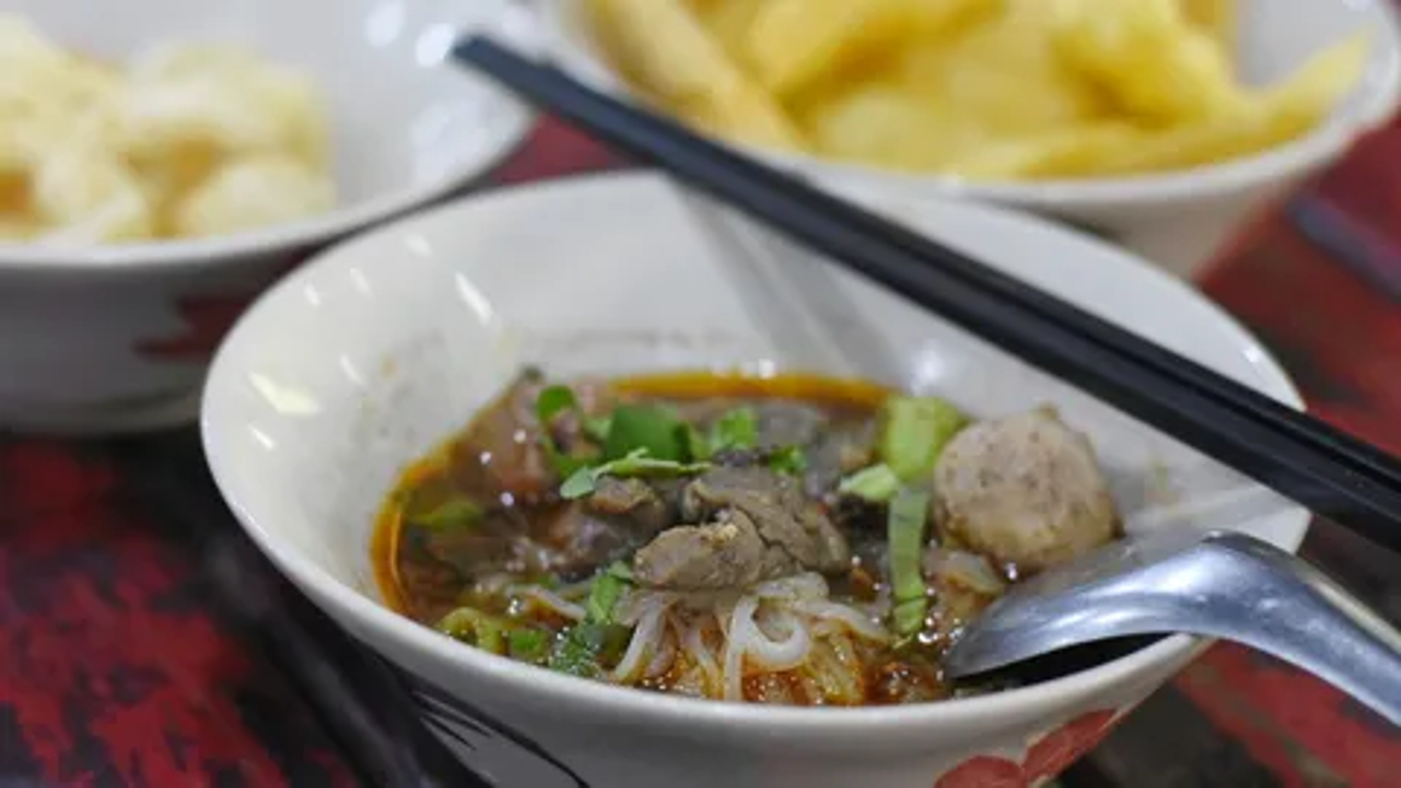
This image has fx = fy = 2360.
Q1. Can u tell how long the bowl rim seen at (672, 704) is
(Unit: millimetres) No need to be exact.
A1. 131 millimetres.

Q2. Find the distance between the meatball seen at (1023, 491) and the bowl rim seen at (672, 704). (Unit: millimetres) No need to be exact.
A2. 80 millimetres.

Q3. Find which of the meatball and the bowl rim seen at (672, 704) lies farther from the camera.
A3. The meatball.

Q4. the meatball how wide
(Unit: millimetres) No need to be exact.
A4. 23 millimetres.

